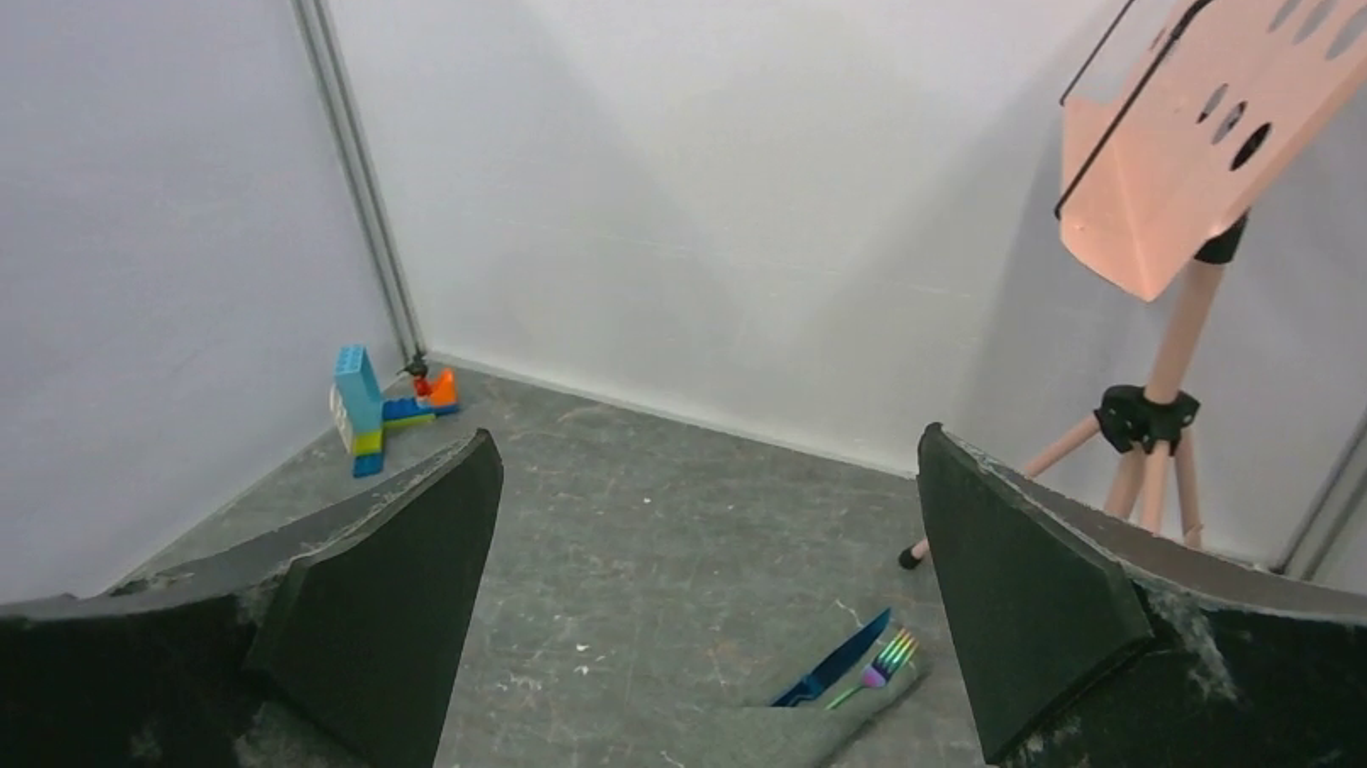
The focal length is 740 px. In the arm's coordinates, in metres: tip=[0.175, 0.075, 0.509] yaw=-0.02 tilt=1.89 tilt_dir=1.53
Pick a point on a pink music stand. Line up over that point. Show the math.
Pink music stand: pixel (1169, 158)
Going straight down, the gripper lands: below the picture
Offset right in the picture ≈ 0.217 m
Offset up in the picture ≈ 0.227 m
Picture right, in the arm's axes = (cos(yaw), sin(yaw)) = (cos(-0.02), sin(-0.02)) = (1.000, -0.020)
Picture up, in the arm's axes = (-sin(yaw), cos(yaw)) = (0.020, 1.000)
Move = offset right · picture right + offset up · picture up = 0.217 · (1.000, -0.020) + 0.227 · (0.020, 1.000) = (0.222, 0.223) m
Goal = tip + move = (0.175, 0.075) + (0.222, 0.223) = (0.397, 0.298) m
Distance to move = √(0.222² + 0.223²) = 0.315 m
Lined up before the move (within 0.02 m)? 0.315 ≥ 0.02, so no
